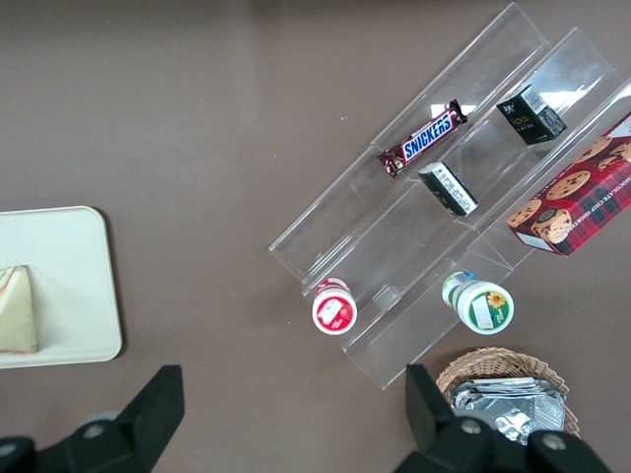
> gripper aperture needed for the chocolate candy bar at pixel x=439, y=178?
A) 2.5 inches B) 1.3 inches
B) 1.3 inches
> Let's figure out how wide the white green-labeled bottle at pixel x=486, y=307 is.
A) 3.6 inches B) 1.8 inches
B) 1.8 inches
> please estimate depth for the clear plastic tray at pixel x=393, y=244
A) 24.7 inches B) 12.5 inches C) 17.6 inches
A) 24.7 inches
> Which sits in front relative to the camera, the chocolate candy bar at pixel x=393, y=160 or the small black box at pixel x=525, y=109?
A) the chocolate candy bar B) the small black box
B) the small black box
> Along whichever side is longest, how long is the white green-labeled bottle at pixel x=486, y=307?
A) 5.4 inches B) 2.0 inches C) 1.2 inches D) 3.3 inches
D) 3.3 inches
